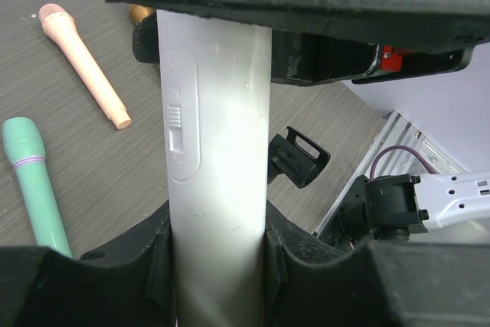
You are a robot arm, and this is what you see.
Prompt: I need the distance between the fingertips and the white microphone at (x=217, y=170). (in mm)
Response: 63

Prompt: The mint green microphone at (x=37, y=184): left or right of the hand?
Response: left

Prompt: Depth to the mint green microphone at (x=37, y=184), please. (in mm)
Response: 365

